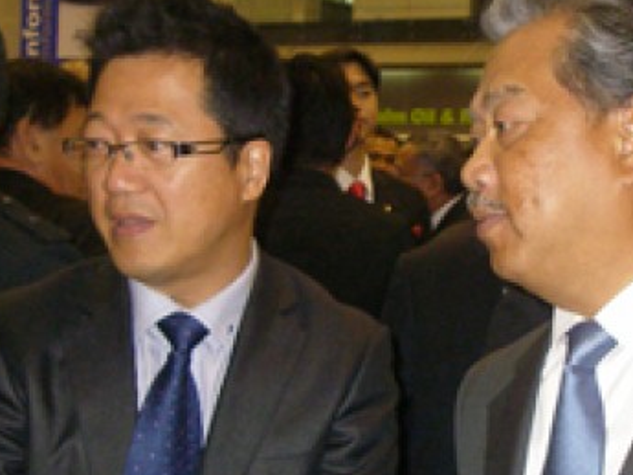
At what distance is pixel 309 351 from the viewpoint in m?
2.45

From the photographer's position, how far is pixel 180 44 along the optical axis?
103 inches

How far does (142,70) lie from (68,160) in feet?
8.13

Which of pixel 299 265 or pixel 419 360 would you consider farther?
pixel 299 265

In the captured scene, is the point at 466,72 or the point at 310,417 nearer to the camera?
the point at 310,417

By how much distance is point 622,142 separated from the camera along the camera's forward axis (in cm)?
221

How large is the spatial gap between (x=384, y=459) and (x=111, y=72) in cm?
91

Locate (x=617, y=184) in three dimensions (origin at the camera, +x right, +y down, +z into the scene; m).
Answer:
(0.50, -0.09, 2.19)

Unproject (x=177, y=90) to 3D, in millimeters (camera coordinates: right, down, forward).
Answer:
(-266, -282, 2586)

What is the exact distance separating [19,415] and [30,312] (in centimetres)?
19

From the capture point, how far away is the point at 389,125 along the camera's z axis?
18.9 metres

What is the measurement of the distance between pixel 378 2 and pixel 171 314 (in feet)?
53.0

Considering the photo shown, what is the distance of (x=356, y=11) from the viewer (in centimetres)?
1835

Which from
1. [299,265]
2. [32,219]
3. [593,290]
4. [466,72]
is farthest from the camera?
[466,72]

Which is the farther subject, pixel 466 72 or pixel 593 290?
pixel 466 72

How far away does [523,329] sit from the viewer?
308 centimetres

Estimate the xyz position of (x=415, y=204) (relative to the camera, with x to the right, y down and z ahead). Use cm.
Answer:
(54, -18, 723)

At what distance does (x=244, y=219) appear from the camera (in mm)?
2650

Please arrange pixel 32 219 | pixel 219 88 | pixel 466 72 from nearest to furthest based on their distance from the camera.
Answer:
pixel 219 88
pixel 32 219
pixel 466 72

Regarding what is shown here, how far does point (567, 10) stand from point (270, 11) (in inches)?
656

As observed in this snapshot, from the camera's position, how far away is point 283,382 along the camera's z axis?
7.87 feet

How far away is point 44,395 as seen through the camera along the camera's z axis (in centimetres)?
239

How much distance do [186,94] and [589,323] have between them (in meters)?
0.93
